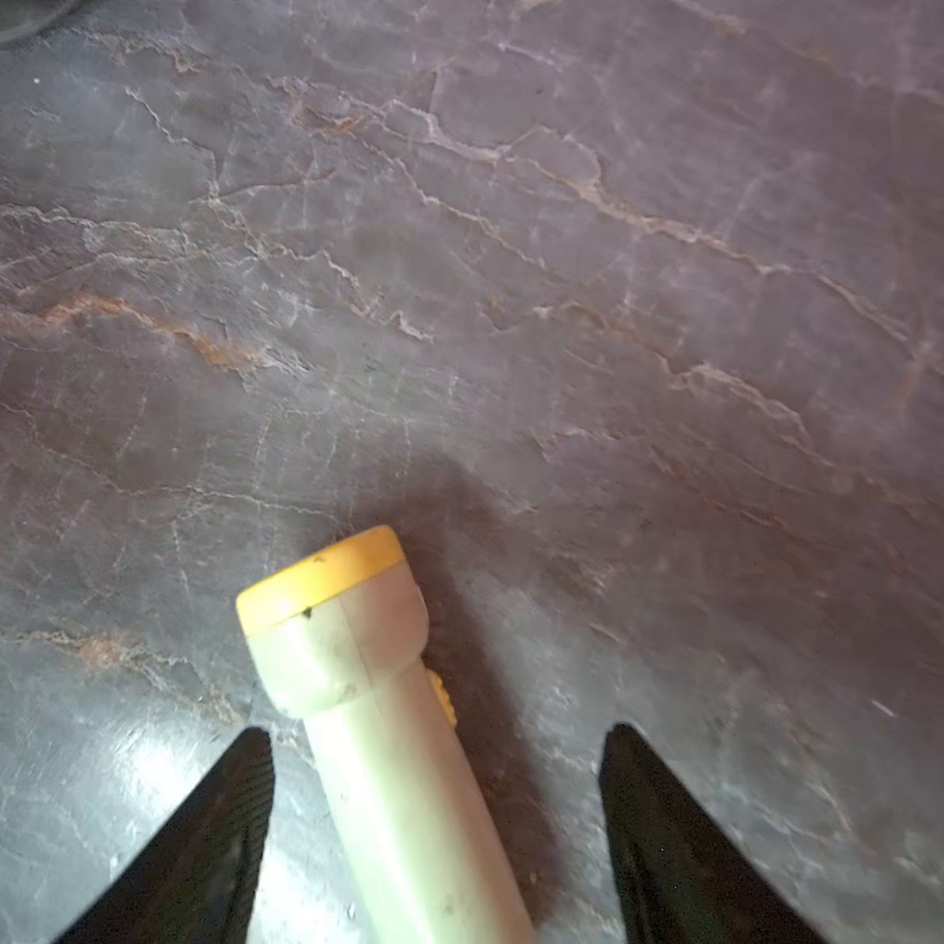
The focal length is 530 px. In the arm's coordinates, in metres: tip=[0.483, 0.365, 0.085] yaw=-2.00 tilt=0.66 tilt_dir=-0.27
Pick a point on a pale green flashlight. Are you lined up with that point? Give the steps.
Pale green flashlight: pixel (392, 775)
Going straight down, the gripper lands at: (448, 712)
Gap right in the image ≈ -0.012 m
Gap up in the image ≈ -0.011 m
Image right, in the arm's axes = (cos(yaw), sin(yaw)) = (cos(-2.00), sin(-2.00)) = (-0.416, -0.909)
Image up, in the arm's axes = (-sin(yaw), cos(yaw)) = (0.909, -0.416)
Move = gap right * image right + gap up * image up = -0.012 * (-0.416, -0.909) + (-0.011) * (0.909, -0.416) = (-0.005, 0.015) m
Goal = tip + move = (0.483, 0.365) + (-0.005, 0.015) = (0.478, 0.380) m
Distance to move = sqrt((-0.005)^2 + 0.015^2) = 0.016 m
Lined up (within 0.02 m)? 0.016 < 0.02, so yes
